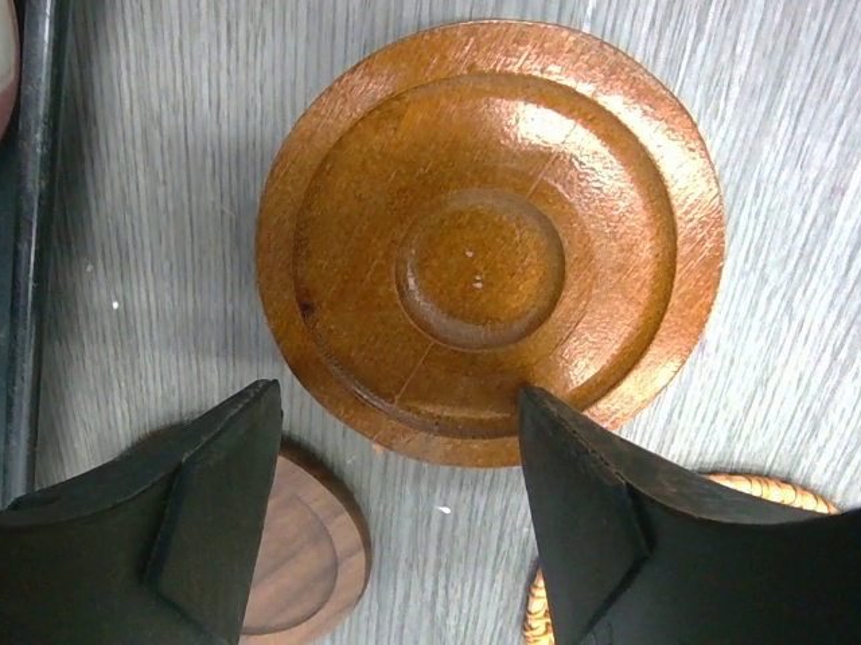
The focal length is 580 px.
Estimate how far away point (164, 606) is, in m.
0.080
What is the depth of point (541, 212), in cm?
13.5
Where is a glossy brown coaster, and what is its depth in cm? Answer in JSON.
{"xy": [493, 221], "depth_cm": 13.7}
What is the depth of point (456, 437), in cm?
15.5
